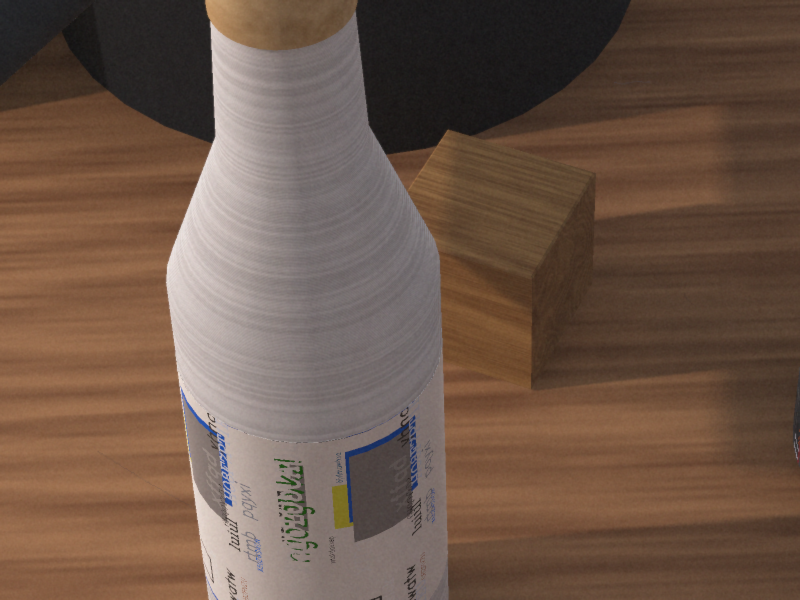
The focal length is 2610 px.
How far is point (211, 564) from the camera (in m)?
0.622
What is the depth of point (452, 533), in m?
0.695
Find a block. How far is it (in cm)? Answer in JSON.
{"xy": [506, 252], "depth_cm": 70.3}
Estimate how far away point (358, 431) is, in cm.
56.7
